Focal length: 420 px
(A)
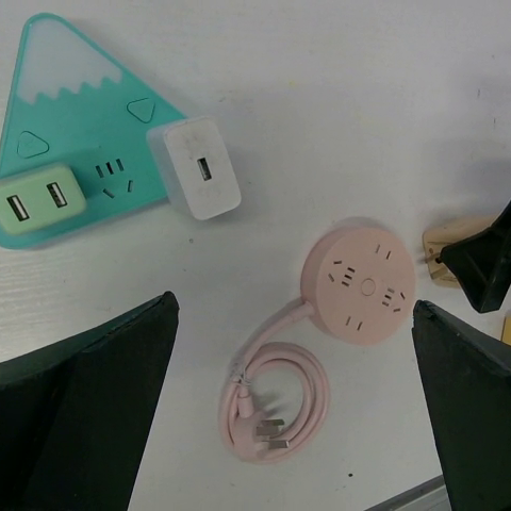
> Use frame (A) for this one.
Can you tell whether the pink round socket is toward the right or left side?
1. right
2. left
1
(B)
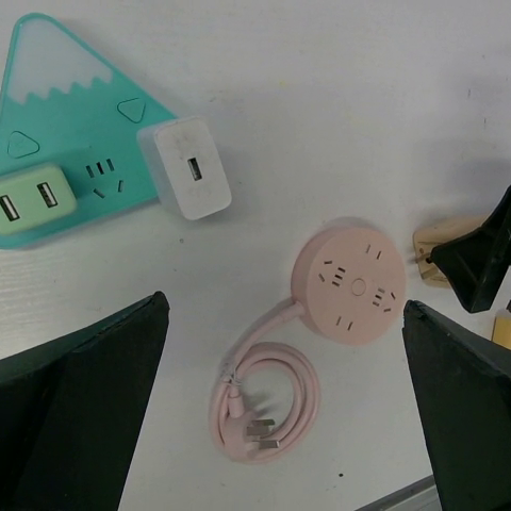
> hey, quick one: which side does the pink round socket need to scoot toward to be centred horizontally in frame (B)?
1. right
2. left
2
